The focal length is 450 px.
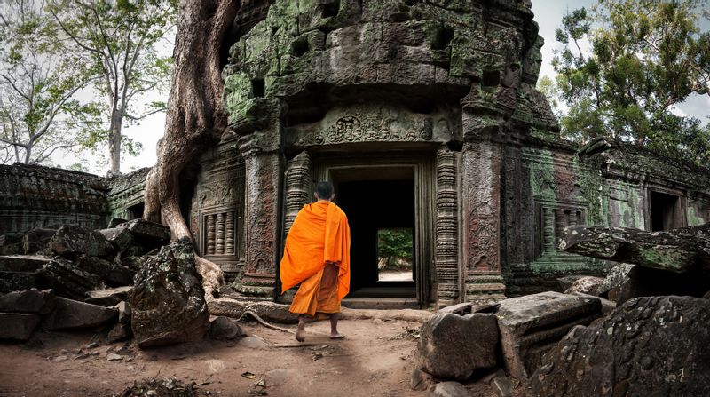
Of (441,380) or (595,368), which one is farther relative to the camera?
(441,380)

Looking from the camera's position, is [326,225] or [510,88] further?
[510,88]

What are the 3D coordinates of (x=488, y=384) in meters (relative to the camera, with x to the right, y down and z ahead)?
(0.83, 1.15, 2.81)

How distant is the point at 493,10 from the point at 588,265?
4009mm

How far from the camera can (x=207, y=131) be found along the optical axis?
725cm

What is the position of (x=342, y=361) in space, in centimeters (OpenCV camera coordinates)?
(-10, 129, 360)

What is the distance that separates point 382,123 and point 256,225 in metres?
1.98

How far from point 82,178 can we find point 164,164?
15.3 feet

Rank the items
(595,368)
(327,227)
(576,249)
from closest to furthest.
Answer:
(595,368) < (576,249) < (327,227)

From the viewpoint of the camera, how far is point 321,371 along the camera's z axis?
3367 millimetres

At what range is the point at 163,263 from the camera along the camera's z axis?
150 inches

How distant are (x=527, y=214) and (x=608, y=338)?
4433 millimetres

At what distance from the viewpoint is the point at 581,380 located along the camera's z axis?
201 centimetres

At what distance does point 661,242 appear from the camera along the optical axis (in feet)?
8.65

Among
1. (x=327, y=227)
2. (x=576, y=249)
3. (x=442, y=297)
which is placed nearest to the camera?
(x=576, y=249)

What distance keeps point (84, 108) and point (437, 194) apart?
16.4 metres

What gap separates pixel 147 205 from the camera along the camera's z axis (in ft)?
25.0

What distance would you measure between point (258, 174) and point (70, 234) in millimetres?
2364

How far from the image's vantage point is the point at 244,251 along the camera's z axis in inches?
249

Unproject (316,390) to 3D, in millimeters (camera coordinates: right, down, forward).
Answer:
(-261, 1294, 3064)

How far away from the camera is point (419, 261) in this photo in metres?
5.59

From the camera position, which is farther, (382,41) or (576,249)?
(382,41)

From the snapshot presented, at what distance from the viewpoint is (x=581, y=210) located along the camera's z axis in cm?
691
